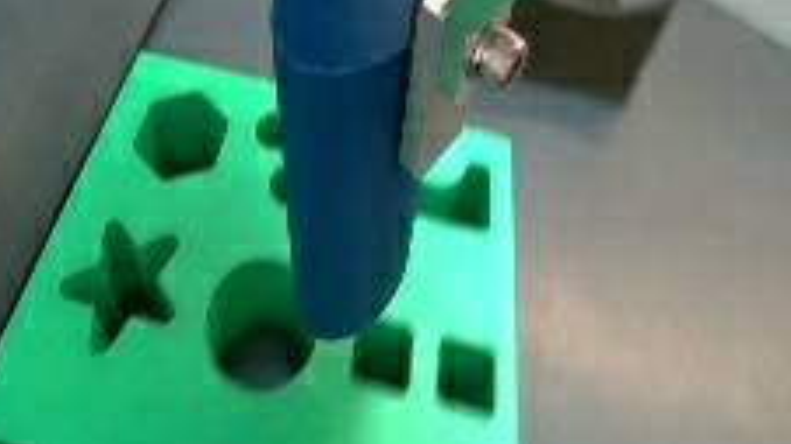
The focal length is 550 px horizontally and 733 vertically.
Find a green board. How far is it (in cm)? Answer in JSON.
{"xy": [124, 410], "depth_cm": 23.7}
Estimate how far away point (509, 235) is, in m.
0.29
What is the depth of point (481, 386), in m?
0.28
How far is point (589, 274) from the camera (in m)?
0.34
